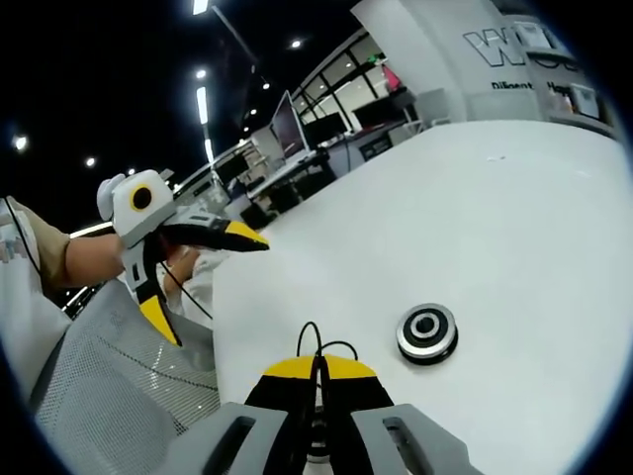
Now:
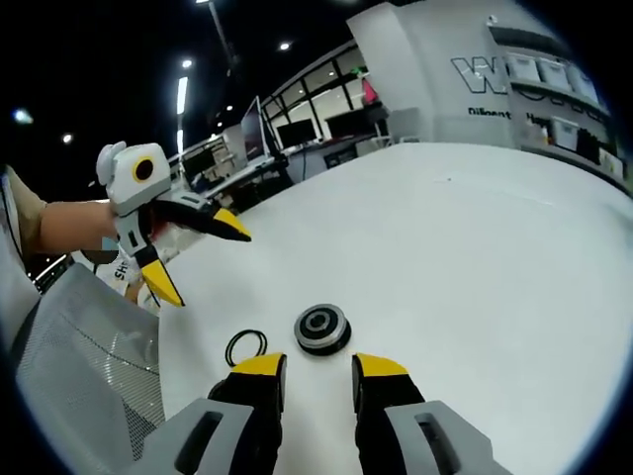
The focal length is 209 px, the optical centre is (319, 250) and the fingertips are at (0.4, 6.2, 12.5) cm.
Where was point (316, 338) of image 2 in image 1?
[421, 347]
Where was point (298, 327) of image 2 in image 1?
[401, 331]
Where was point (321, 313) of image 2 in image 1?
[424, 314]
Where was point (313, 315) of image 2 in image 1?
[418, 317]
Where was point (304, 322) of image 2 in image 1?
[408, 325]
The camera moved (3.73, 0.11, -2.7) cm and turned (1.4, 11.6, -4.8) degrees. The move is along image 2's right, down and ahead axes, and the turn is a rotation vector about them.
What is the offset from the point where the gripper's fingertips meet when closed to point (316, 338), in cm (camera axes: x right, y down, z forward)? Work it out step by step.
Same point in image 1: (421, 347)
Lens distortion: too large to triangulate
Estimated depth ~ 14.6 cm
Right of the camera ~ -0.3 cm
Down from the camera ~ 6.6 cm
From the fingertips = (right, down, depth) - fingertips = (-0.3, 6.6, 14.6) - (0.4, 6.2, 12.5) = (-0.7, 0.4, 2.1) cm
Between the fingers? no
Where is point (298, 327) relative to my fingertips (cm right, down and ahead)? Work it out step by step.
Same point in image 1: (401, 331)
Lens distortion: too large to triangulate
Estimated depth ~ 16.0 cm
Right of the camera ~ -1.7 cm
Down from the camera ~ 6.2 cm
From the fingertips = (right, down, depth) - fingertips = (-1.7, 6.2, 16.0) - (0.4, 6.2, 12.5) = (-2.1, 0.0, 3.5) cm
Between the fingers? no
